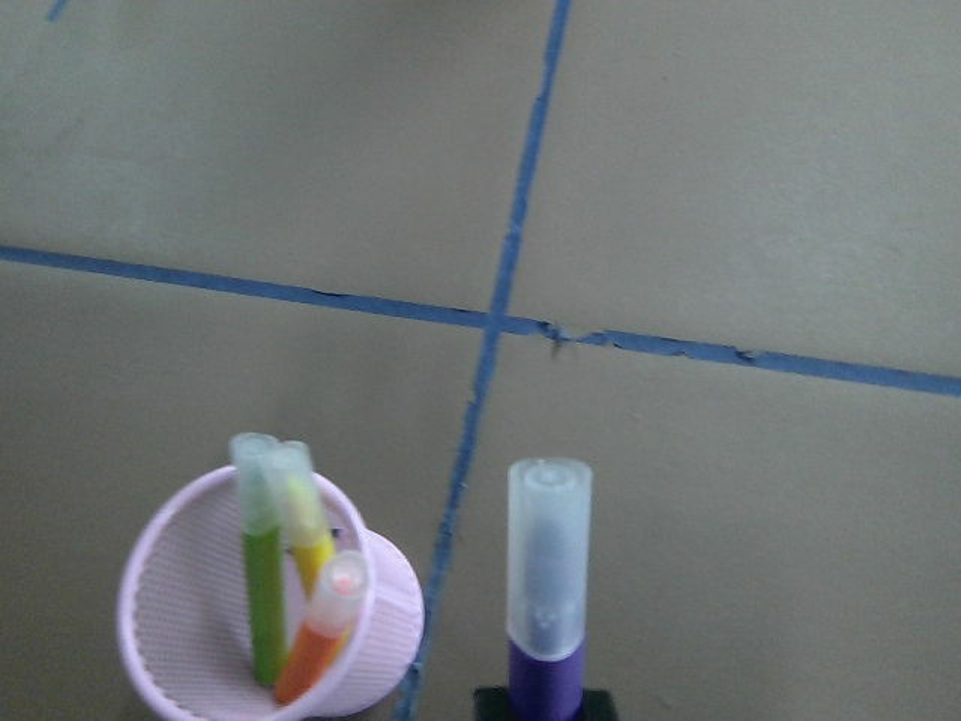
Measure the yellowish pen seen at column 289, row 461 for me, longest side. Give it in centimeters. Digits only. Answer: 4.7
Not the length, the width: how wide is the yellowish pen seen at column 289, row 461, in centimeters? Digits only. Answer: 1.4
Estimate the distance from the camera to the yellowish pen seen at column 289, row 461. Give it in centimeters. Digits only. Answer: 23.6
